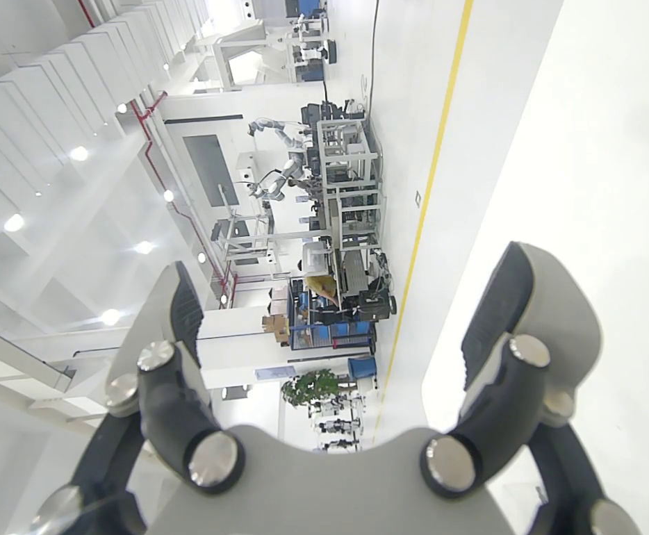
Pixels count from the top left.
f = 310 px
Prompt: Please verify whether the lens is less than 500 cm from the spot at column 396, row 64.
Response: yes

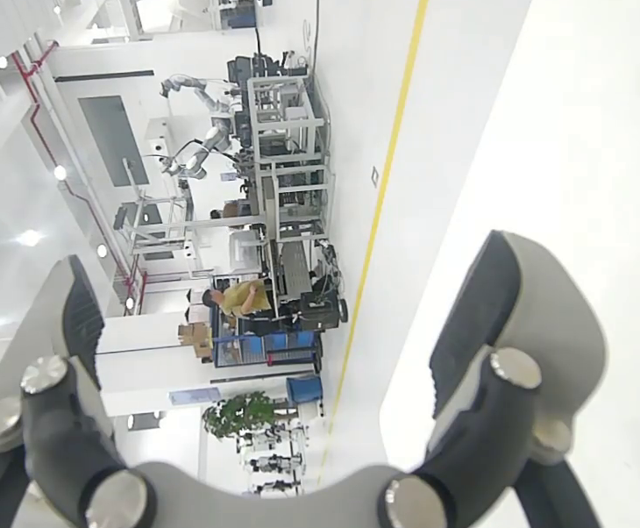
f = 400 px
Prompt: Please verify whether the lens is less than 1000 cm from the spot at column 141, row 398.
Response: yes

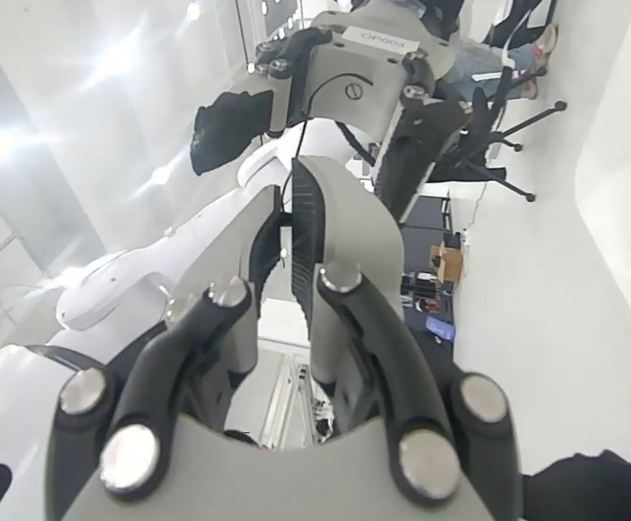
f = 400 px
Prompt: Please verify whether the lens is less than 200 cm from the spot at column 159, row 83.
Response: no

